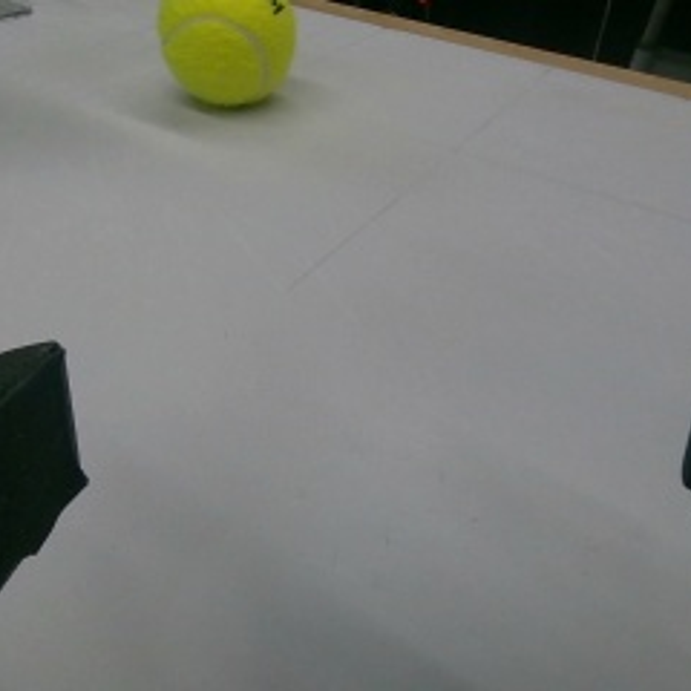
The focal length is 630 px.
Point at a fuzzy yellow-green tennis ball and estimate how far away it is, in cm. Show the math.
Pixel: (228, 35)
Endpoints: (165, 53), (292, 53)
Apparent span = 292 - 165 = 127 px
Actual span: about 5.9 cm
Distance from the camera = focal length * actual span / apparent span = 630 * 5.9 / 127 = 29.3 cm
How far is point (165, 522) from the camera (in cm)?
14.4
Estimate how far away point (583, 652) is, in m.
0.127
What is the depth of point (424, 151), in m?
0.292
